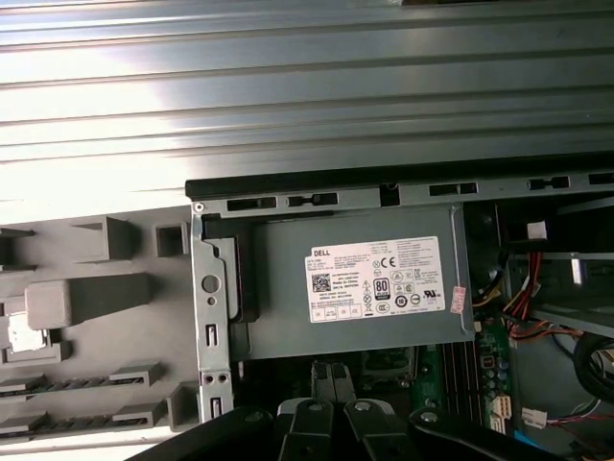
What gripper opening do I need for the grey block near (48, 298) in millimetres?
=> 27
How far back from the lens is the grey block near (48, 298) in millimetres?
=> 226
